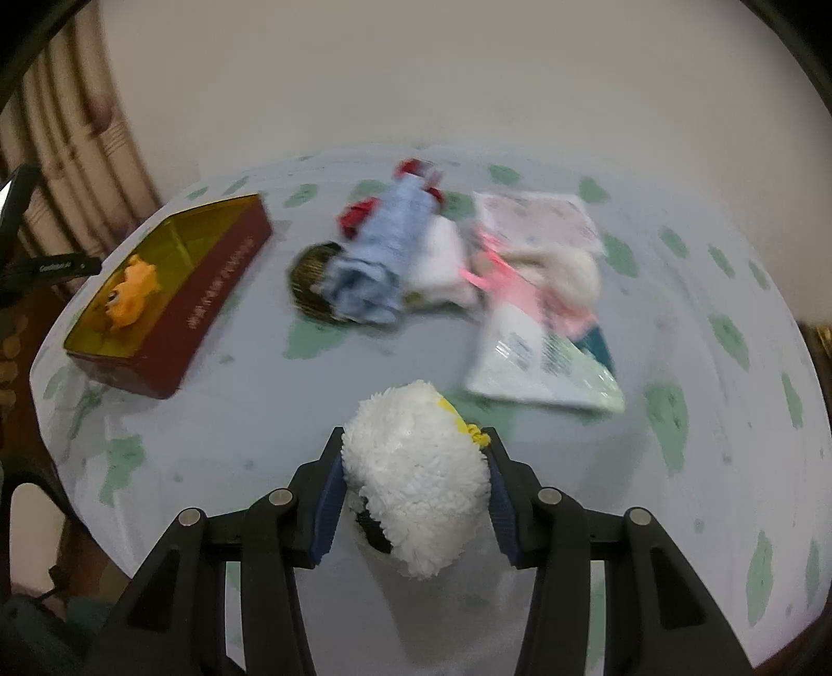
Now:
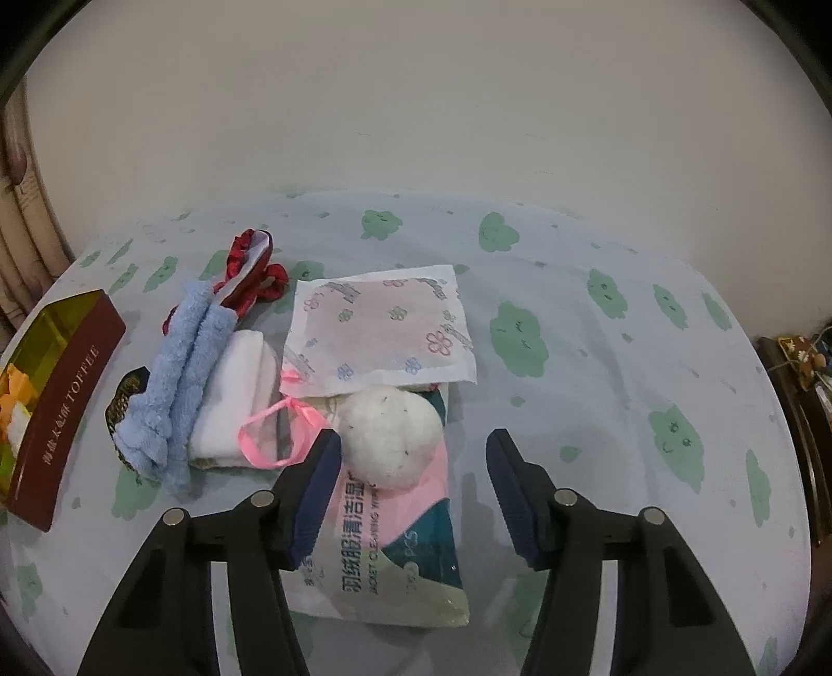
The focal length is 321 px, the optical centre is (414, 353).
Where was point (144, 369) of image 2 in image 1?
[333, 243]
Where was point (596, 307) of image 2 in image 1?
[667, 249]
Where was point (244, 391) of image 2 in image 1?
[452, 250]
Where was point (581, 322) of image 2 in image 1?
[658, 255]
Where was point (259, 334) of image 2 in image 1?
[448, 221]
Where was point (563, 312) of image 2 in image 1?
[646, 247]
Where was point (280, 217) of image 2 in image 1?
hidden
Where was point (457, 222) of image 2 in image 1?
[562, 180]
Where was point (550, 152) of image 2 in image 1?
[630, 134]
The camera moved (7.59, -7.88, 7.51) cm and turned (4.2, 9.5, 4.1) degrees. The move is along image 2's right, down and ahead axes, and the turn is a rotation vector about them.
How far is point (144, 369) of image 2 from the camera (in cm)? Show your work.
Match in image 1: (333, 243)
Lens distortion: too large to triangulate
Depth ≈ 16.7 cm
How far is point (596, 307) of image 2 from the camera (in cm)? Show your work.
Match in image 1: (667, 249)
Lens distortion: too large to triangulate
Depth ≈ 25.3 cm
